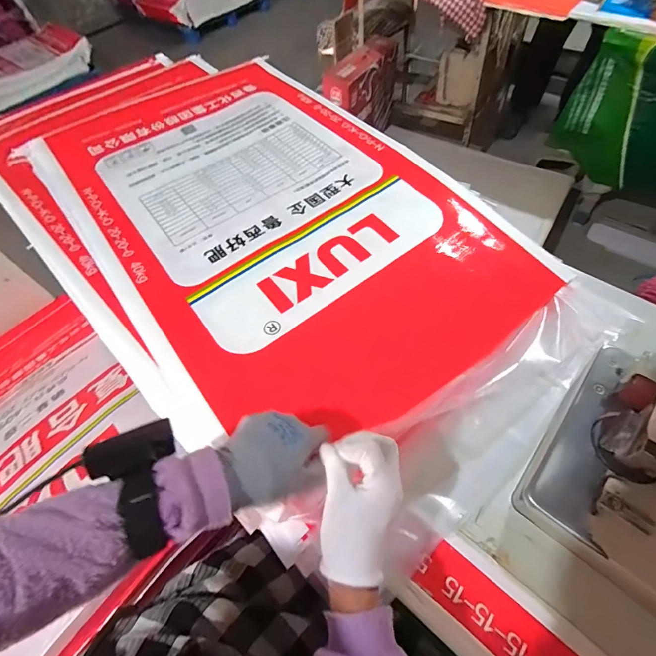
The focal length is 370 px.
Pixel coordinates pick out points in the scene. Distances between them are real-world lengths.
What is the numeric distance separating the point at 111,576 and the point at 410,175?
65.8cm

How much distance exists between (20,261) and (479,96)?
1680 mm

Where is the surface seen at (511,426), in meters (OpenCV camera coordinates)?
(0.238, 0.125, 0.466)

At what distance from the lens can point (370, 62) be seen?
1346mm

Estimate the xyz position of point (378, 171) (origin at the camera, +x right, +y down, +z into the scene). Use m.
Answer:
(0.094, -0.288, 0.661)

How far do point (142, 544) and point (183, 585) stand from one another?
0.242 metres

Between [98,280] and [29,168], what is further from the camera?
[29,168]

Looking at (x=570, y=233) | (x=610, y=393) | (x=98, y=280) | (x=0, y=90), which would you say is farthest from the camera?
(x=0, y=90)

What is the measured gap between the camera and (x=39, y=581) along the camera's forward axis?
26.2cm

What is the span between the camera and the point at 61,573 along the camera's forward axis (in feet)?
0.886

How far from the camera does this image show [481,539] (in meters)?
0.412

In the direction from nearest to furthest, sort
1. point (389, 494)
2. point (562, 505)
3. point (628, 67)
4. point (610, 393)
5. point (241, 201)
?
point (389, 494) → point (562, 505) → point (610, 393) → point (241, 201) → point (628, 67)

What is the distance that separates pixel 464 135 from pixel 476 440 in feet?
4.914

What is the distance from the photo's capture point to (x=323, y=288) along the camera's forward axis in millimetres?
543

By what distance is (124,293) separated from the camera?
22.09 inches

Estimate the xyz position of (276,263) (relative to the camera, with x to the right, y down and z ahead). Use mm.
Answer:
(-76, -102, 574)

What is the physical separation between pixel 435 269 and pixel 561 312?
190 millimetres

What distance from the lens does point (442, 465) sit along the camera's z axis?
0.449 metres

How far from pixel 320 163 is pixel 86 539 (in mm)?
641

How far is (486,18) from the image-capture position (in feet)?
3.921

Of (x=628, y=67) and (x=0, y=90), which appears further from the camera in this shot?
(x=0, y=90)

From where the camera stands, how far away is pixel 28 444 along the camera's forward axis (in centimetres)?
75.8

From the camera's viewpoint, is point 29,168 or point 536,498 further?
point 29,168
